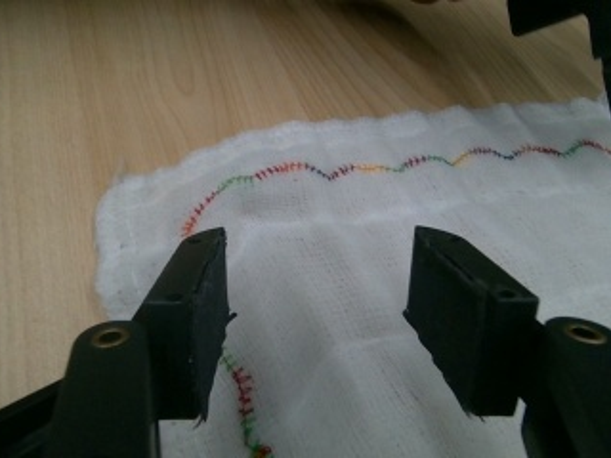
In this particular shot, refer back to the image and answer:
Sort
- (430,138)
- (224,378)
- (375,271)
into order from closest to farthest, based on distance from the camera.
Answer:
(224,378) < (375,271) < (430,138)

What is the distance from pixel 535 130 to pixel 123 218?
0.199m

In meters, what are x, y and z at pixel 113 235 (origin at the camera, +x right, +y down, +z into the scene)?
(-0.065, 0.002, 0.137)

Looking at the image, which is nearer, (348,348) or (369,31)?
(348,348)

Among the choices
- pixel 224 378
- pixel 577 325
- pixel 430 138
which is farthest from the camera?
pixel 430 138

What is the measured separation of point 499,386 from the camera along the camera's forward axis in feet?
0.246

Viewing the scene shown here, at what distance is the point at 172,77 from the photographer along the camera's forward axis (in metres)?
0.180

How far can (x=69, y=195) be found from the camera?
0.141m

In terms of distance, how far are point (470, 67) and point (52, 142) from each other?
0.687ft

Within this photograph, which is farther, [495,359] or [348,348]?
[348,348]

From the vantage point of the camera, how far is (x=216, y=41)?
7.80 inches

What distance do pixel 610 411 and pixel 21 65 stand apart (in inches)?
8.35

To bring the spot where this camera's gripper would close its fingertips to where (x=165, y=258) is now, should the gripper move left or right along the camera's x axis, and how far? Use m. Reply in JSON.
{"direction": "left", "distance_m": 0.050}

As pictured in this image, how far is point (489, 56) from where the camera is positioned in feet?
0.788

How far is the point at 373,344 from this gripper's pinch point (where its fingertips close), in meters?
0.046

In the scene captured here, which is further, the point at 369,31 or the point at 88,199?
the point at 369,31

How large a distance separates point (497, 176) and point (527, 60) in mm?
102

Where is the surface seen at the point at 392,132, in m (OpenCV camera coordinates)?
(0.039, -0.044, 0.192)

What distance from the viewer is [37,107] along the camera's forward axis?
0.157m

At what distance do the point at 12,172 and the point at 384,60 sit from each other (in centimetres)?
17.8

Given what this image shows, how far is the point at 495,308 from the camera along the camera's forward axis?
0.231 feet

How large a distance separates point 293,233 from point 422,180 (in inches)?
2.57

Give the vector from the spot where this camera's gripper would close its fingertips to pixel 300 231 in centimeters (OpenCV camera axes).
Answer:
(-0.5, -0.5, 4.2)

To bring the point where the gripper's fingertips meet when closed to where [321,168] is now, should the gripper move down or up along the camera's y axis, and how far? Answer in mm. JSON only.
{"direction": "up", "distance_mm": 31}

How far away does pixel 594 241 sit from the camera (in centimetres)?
18.5

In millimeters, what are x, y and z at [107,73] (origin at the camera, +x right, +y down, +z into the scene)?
(-85, -67, 173)

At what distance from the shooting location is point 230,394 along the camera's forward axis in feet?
0.399
